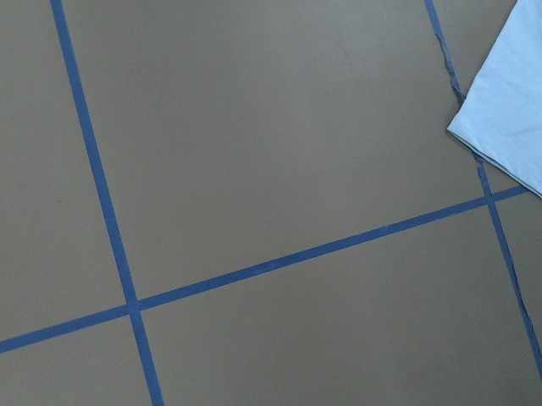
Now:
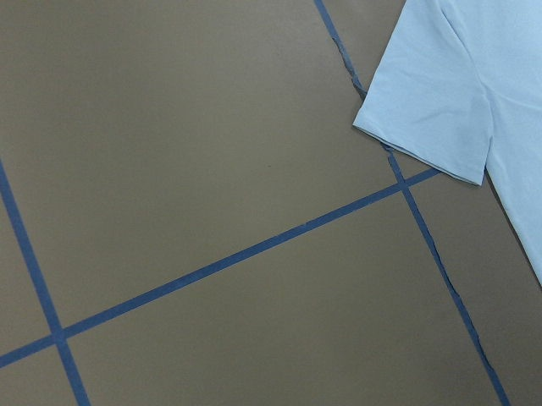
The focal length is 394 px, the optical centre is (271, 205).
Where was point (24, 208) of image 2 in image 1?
[111, 173]
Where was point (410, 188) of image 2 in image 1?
[496, 203]
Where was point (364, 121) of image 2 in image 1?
[459, 127]
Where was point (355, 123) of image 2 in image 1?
[449, 127]
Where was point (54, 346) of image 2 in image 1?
[128, 317]
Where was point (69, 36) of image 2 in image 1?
out of view
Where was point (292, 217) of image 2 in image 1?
[374, 218]
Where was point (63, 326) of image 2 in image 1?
[138, 298]
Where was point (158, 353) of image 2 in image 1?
[228, 337]
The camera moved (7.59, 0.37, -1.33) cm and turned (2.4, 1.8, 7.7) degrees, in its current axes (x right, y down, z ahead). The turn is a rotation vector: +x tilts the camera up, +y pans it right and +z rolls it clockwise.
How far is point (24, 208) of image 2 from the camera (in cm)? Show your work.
In image 1: (111, 173)
Lens distortion: small
Without the rotation = (111, 173) rotated by (-2.4, -1.8, -7.7) degrees = (95, 212)
Parallax in x = 95 - 24 = 71 px
Pixels from centre = 95 - 271 = -176 px
Depth = (focal length · move right - pixels from centre · move ahead) / parallax = (394 · 7.59 - (-176) · (-1.33)) / 71 = (2990.46 - 234.08) / 71 = 2756.38 / 71 = 38.8 cm
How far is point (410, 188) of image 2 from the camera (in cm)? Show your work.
In image 1: (496, 203)
Lens distortion: small
Without the rotation = (496, 203) rotated by (-2.4, -1.8, -7.7) degrees = (479, 191)
Parallax in x = 479 - 410 = 69 px
Pixels from centre = 479 - 271 = 208 px
Depth = (focal length · move right - pixels from centre · move ahead) / parallax = (394 · 7.59 - 208 · (-1.33)) / 69 = (2990.46 - (-276.64)) / 69 = 3267.1 / 69 = 47.3 cm
